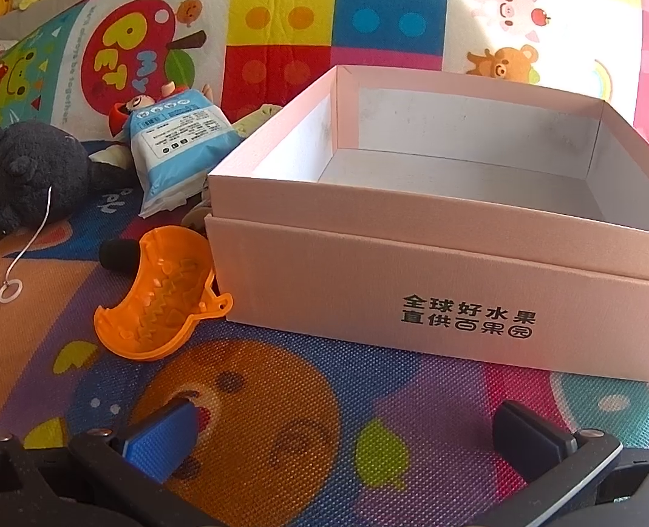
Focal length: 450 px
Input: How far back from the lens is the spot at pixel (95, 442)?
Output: roughly 7.9 centimetres
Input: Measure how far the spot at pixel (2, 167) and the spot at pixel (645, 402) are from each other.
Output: roughly 36.4 centimetres
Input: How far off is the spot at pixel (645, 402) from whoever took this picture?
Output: roughly 14.2 centimetres
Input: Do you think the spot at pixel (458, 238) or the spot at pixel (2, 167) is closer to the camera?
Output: the spot at pixel (458, 238)
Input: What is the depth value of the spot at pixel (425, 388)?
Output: roughly 16.2 centimetres
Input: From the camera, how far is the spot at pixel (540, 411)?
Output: roughly 14.9 centimetres
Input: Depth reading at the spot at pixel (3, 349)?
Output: roughly 18.0 centimetres
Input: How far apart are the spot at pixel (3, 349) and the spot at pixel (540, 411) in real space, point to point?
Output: roughly 24.3 centimetres
